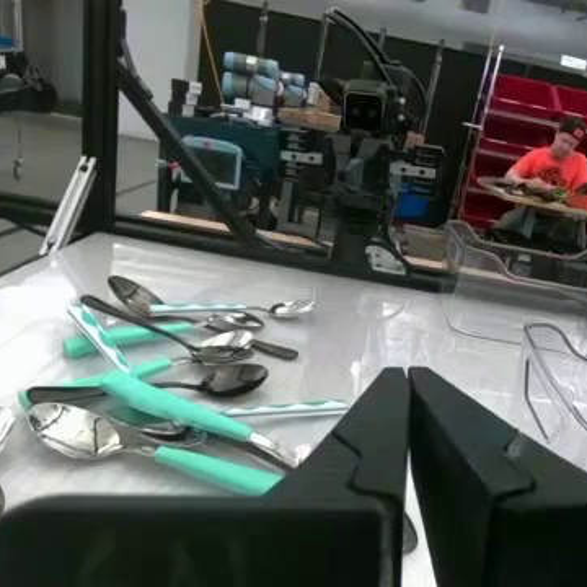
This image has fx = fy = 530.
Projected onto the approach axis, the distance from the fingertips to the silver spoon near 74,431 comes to 18 cm.
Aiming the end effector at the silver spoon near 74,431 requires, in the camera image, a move down.
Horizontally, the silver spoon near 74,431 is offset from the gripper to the left.
